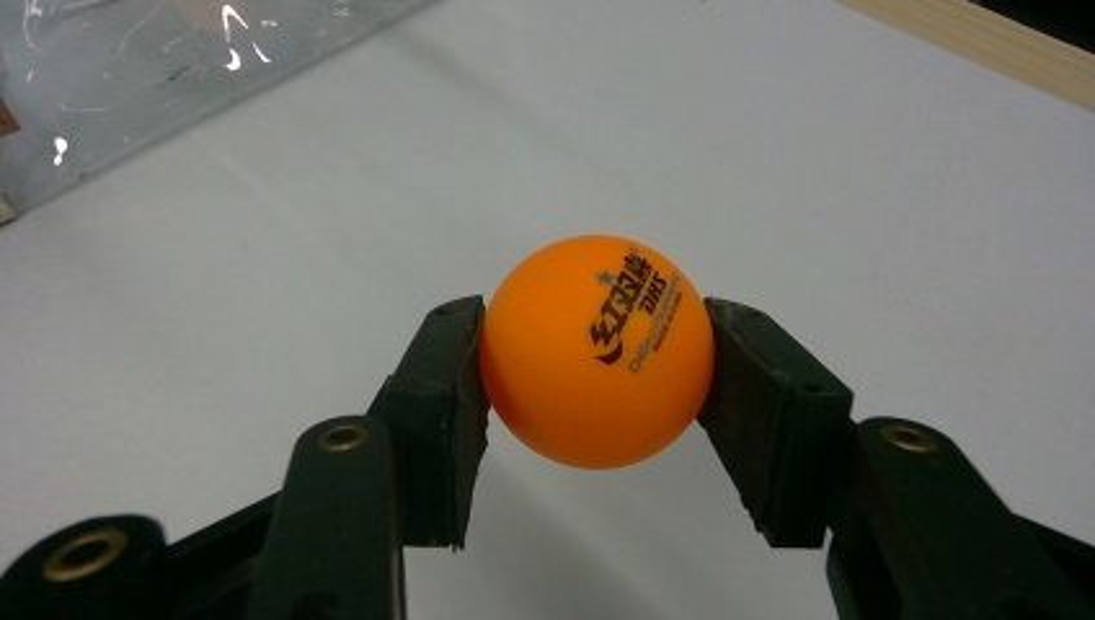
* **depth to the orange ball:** 0.078 m
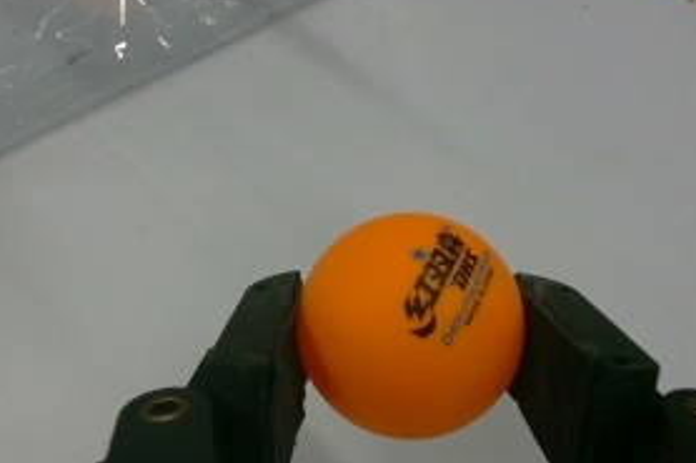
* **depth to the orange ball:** 0.079 m
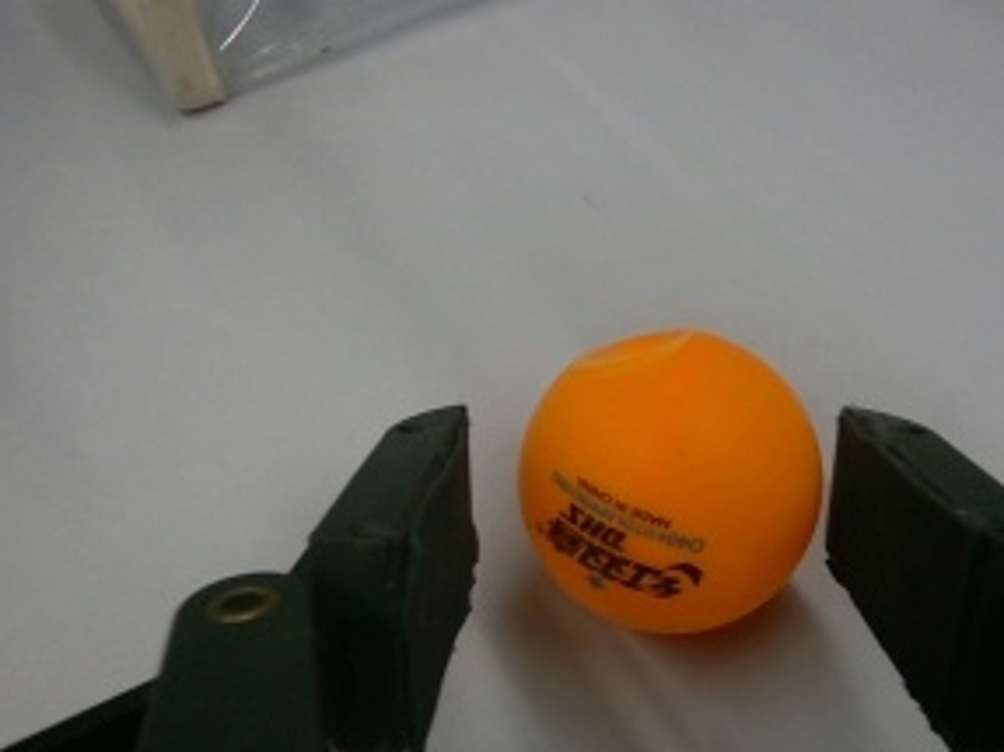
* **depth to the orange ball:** 0.075 m
